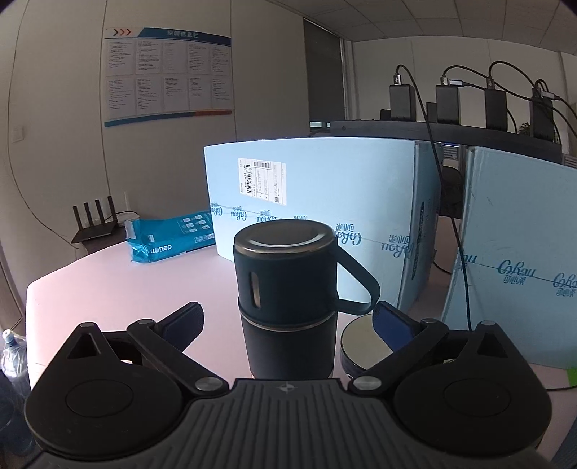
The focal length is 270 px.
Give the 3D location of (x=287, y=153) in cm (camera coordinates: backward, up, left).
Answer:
(-42.1, 14.3, 0.1)

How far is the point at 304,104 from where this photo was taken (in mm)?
2919

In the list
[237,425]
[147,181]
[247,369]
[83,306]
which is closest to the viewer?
[237,425]

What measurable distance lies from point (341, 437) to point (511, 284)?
1.100 ft

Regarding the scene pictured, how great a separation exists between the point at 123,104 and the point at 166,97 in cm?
35.3

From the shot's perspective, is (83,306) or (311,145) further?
(83,306)

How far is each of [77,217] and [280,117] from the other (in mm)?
2165

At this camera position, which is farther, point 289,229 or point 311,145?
point 311,145

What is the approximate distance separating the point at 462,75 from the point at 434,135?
3.74 m

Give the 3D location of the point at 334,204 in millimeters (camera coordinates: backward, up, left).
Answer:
(-390, 55, -69)

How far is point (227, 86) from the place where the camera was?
80.84 inches

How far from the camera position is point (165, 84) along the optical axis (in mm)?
1617

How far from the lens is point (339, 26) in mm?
2785

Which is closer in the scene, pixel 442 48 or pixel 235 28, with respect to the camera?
pixel 235 28

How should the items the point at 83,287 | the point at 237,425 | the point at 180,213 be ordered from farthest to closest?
the point at 180,213 > the point at 83,287 > the point at 237,425

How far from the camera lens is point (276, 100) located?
100.50 inches

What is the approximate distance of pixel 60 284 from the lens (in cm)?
53.3

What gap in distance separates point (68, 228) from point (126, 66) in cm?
117.1

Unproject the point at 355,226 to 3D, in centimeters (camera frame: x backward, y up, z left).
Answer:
(-37.7, 2.2, -9.7)

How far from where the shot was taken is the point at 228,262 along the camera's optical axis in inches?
25.18

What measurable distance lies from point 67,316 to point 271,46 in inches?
114.67

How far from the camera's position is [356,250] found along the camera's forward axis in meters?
0.39

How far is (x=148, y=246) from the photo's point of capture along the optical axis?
643 mm
